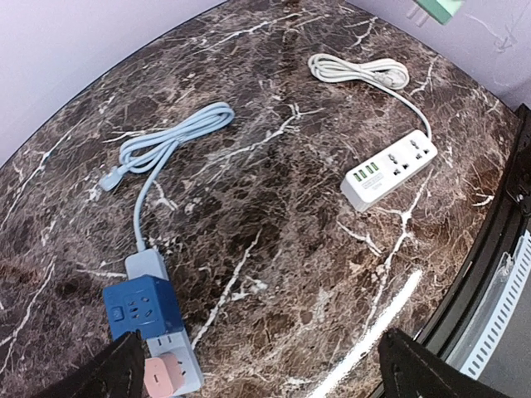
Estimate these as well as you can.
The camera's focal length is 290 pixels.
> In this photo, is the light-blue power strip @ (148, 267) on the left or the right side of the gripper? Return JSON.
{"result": "left"}
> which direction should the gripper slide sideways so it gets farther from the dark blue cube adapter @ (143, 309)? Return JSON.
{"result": "right"}
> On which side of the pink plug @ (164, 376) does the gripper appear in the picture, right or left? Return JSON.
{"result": "right"}
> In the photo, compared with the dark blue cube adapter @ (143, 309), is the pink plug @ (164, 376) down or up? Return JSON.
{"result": "down"}
